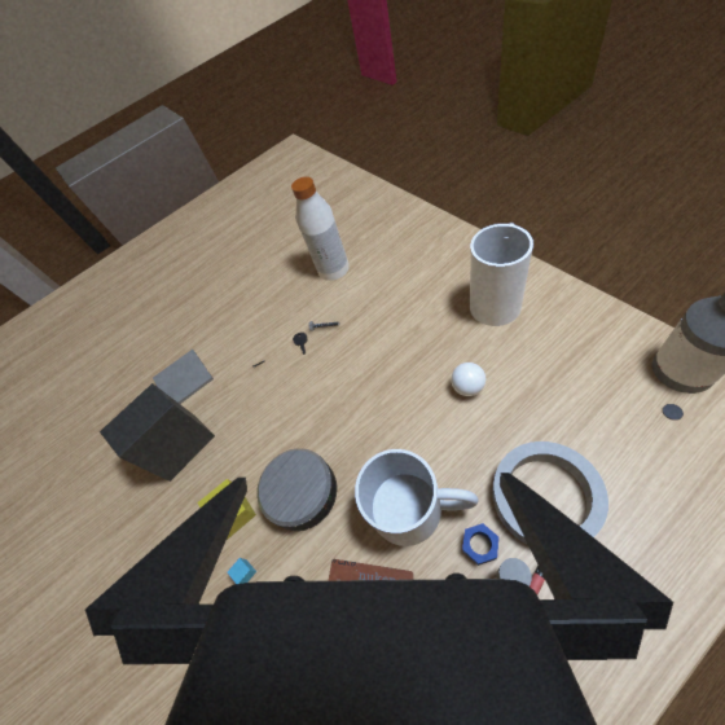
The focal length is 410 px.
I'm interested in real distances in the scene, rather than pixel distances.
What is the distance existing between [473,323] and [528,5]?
6.851 ft

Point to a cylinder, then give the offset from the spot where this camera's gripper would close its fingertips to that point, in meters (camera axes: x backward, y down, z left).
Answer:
(514, 571), offset (-0.194, 0.132, -0.124)

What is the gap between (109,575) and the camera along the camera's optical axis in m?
0.469

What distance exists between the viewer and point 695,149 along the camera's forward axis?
193.8cm

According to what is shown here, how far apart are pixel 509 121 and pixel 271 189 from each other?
6.692 feet

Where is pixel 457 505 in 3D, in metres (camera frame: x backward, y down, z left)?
(-0.406, 0.142, -0.095)

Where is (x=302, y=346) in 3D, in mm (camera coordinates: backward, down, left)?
(-584, -23, 86)

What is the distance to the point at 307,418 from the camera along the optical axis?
52.3 centimetres

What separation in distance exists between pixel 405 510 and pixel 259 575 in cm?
17.0

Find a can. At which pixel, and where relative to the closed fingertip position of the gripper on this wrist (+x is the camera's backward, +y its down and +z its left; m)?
[297, 490], offset (-0.292, 0.095, 0.074)

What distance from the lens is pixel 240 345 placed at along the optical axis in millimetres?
614

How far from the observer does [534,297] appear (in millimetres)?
549

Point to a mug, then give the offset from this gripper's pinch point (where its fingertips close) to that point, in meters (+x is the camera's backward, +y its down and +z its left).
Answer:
[405, 497], offset (-0.295, 0.104, -0.043)

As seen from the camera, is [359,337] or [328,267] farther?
[328,267]

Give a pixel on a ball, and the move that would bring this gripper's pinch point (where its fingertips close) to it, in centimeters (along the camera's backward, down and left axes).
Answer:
(468, 379), offset (-31.7, -2.3, -11.6)

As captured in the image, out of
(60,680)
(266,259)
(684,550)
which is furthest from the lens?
(266,259)

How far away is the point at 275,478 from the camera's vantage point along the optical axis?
452 millimetres

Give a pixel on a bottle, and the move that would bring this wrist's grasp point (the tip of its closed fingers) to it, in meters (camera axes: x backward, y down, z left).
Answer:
(694, 348), offset (-0.245, -0.056, -0.315)

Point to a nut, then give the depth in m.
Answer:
(490, 536), 0.394 m

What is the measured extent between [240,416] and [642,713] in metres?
0.490

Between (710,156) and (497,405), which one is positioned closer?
(497,405)

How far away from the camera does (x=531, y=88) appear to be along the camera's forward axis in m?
2.064

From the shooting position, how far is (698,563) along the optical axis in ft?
1.191
